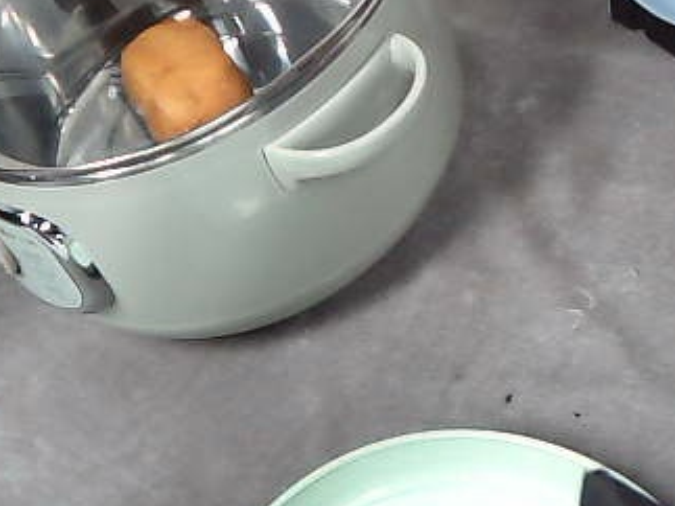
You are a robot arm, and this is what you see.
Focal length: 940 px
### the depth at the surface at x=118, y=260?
39.0 centimetres

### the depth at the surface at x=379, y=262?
46.5 centimetres

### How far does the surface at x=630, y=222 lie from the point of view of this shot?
44.0 centimetres

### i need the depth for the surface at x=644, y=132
46.7 centimetres

